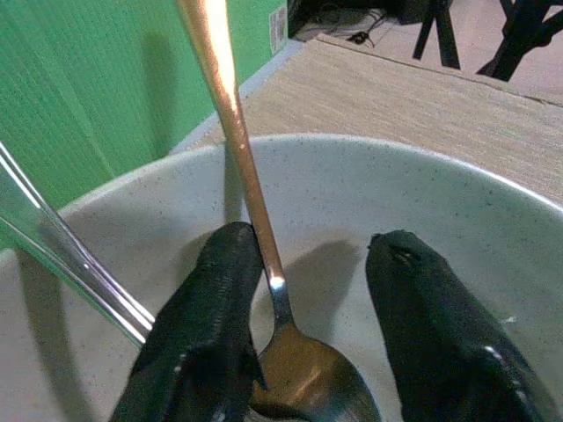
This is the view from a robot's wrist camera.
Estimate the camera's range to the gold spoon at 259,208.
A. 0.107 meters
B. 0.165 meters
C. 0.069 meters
A. 0.107 meters
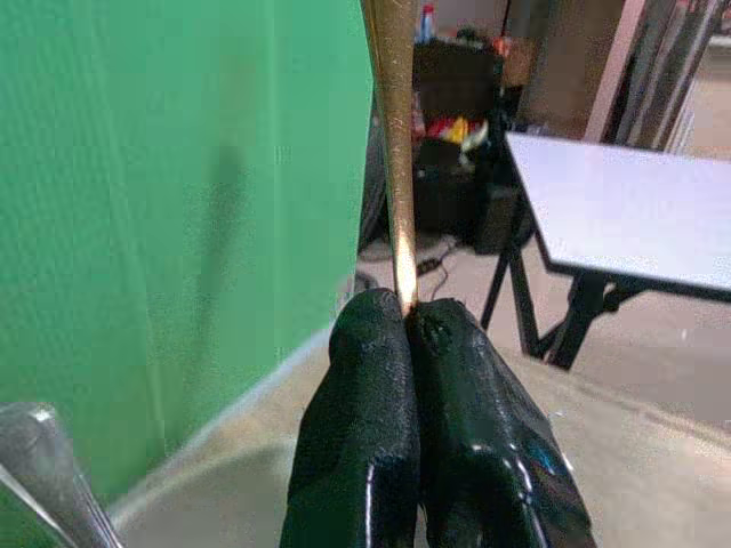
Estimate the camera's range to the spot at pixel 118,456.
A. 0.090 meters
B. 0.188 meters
B. 0.188 meters
